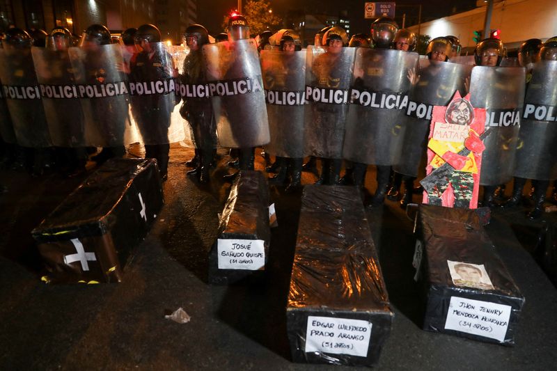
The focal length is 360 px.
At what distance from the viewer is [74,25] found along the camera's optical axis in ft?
54.6

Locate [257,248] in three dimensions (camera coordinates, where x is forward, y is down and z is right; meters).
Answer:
(2.85, 0.49, -0.16)

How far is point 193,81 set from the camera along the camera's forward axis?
4.95m

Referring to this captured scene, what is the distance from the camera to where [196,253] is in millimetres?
3580

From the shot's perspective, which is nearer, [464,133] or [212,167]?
[464,133]

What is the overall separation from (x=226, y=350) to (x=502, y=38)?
24777mm

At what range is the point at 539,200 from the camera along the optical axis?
4.45 meters

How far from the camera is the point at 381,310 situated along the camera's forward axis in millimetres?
2076

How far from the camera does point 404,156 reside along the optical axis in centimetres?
428

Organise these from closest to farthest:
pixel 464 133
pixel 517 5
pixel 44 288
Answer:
pixel 44 288 < pixel 464 133 < pixel 517 5

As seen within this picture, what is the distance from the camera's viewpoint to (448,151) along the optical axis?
3.79 meters

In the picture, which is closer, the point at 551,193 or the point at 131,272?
the point at 131,272

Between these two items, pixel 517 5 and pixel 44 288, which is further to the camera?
pixel 517 5

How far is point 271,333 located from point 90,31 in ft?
15.9

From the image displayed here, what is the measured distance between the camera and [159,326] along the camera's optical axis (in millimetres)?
2594

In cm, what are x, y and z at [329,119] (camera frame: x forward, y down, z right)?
(465, -85, 66)

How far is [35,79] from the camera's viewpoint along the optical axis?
5223mm

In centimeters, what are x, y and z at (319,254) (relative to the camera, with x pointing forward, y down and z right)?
(263, 50, 30)

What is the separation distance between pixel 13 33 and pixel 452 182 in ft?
19.9

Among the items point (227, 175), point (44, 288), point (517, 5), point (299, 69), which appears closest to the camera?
point (44, 288)

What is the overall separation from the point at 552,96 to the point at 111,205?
472cm

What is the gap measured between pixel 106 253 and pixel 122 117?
115 inches

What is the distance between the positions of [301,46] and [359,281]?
414cm
